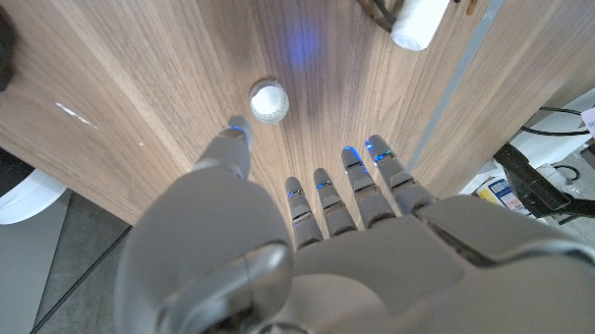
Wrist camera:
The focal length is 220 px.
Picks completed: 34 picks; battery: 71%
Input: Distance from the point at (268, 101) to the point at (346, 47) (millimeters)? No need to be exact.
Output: 86
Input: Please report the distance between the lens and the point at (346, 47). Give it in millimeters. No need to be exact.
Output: 207
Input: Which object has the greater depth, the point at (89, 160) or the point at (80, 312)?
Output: point at (80, 312)
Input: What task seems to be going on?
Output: The robot hand seems to be reaching to grasp a small round object on the wooden surface.
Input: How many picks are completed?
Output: 34 picks
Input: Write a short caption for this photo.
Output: A grey robotic hand reaches over a wooden surface toward a small round object with a white top.
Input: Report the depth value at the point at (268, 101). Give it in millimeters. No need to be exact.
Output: 207
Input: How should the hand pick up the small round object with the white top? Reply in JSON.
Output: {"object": "small round object with a white top", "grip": "pinch between thumb and fingertips", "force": "gentle", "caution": "avoid knocking or rolling it"}
